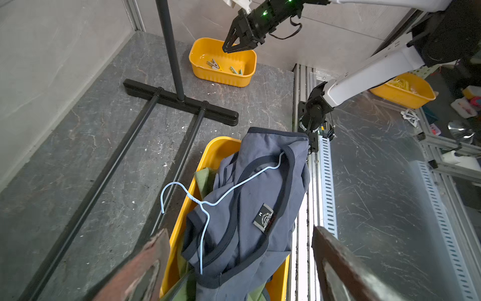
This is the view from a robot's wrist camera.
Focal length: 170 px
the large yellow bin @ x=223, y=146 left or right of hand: Left
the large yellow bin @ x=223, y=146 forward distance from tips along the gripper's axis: 0.366 m
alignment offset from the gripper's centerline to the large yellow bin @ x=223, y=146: 0.049 m left, 0.138 m down
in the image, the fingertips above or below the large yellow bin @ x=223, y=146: Below
